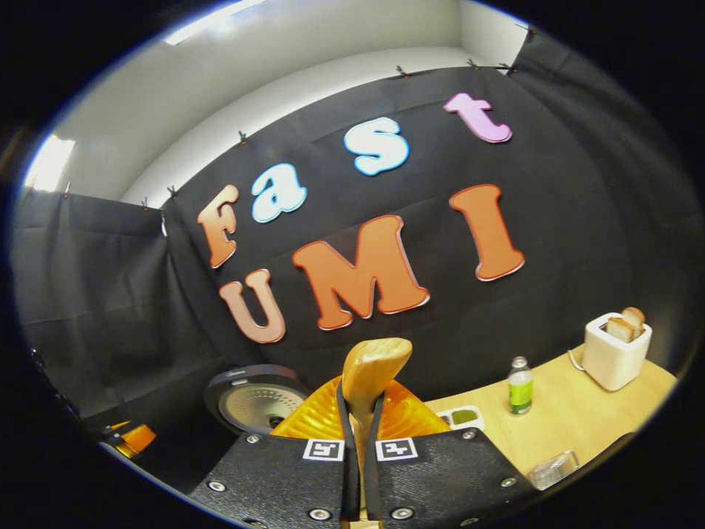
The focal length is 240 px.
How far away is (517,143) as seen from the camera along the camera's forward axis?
532 millimetres

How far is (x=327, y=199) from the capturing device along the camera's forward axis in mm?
711

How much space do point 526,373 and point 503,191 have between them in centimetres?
56.0

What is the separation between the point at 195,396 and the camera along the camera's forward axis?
66.2 cm

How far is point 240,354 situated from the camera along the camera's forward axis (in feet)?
3.000

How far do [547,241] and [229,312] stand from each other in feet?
4.031

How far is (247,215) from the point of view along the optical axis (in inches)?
31.79

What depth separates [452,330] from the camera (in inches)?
24.44

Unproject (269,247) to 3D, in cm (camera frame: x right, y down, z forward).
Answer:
(-28.5, -6.5, 77.2)

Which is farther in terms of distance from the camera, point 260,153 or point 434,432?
point 260,153

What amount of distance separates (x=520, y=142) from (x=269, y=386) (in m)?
1.011

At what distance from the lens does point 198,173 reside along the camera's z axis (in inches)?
35.43

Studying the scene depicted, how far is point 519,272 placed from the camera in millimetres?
558

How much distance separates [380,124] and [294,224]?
484 mm

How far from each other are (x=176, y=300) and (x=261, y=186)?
712mm

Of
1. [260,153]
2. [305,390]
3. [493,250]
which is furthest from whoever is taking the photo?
[260,153]

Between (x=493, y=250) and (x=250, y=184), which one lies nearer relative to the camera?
(x=493, y=250)

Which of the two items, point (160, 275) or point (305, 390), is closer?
point (305, 390)

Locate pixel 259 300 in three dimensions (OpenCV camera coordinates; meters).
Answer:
(-0.340, 0.149, 0.800)

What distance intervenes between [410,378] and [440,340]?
0.178 m

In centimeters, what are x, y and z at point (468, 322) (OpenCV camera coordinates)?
(33.8, 19.0, 60.8)

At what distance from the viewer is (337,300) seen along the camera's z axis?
708 mm

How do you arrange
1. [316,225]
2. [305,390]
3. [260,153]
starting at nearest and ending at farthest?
1. [305,390]
2. [316,225]
3. [260,153]
